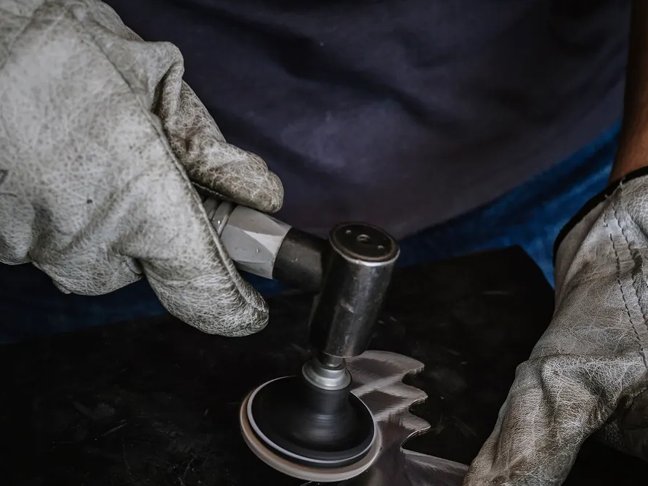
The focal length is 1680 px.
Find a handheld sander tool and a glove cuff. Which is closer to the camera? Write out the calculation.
Handheld sander tool: at (335, 335), depth: about 81.5 cm
Glove cuff: at (638, 174), depth: about 96.0 cm
Depths: 81.5 < 96.0
Closer to the camera: handheld sander tool
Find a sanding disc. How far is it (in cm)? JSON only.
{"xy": [298, 464], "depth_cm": 84.3}
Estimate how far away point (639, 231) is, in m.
0.934
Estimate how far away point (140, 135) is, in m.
0.812
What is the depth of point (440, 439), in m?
0.889
